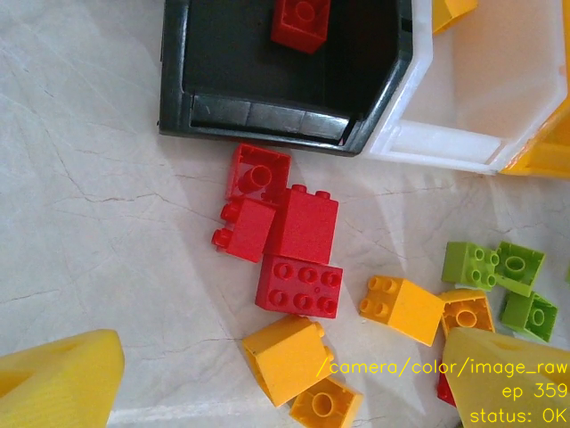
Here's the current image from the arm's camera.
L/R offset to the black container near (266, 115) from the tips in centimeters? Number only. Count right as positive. -0.8
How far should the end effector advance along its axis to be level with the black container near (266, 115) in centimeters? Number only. 12.7
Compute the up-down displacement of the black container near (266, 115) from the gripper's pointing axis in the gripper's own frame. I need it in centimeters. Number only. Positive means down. -3.7
